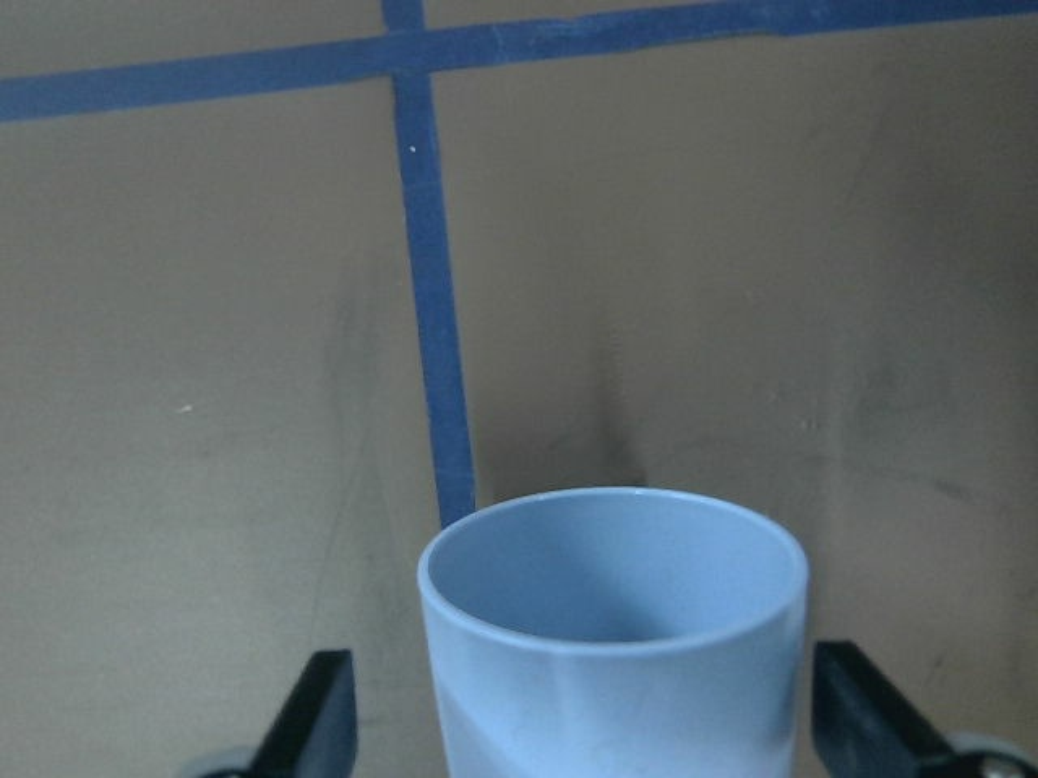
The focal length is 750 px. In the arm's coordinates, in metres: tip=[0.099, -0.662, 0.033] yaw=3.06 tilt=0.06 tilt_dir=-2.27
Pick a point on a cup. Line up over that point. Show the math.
Cup: at (613, 628)
Spot straight below the gripper: (578, 662)
Error right in the image: about 0.011 m
Error up in the image: about -0.001 m
Image right, in the arm's axes = (cos(yaw), sin(yaw)) = (cos(3.06), sin(3.06)) = (-0.997, 0.082)
Image up, in the arm's axes = (-sin(yaw), cos(yaw)) = (-0.082, -0.997)
Move = error right * image right + error up * image up = 0.011 * (-0.997, 0.082) + (-0.001) * (-0.082, -0.997) = (-0.011, 0.002) m
New position = tip + move = (0.099, -0.662) + (-0.011, 0.002) = (0.088, -0.660) m
Distance to move = sqrt((-0.011)^2 + 0.002^2) = 0.011 m
Already lined up (within 0.02 m)? 0.011 < 0.02, so yes
